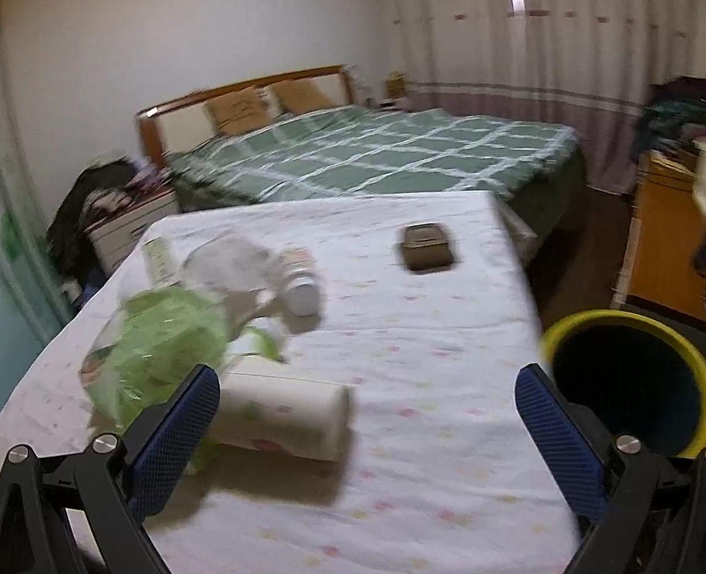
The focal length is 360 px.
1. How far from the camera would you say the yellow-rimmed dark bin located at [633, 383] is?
13.8 inches
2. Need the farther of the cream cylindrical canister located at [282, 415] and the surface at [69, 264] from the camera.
the surface at [69, 264]
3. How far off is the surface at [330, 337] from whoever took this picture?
13.2 inches
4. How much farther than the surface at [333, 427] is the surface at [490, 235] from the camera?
9.3 inches
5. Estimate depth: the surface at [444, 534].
6.8 inches
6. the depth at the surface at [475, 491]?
7.6 inches
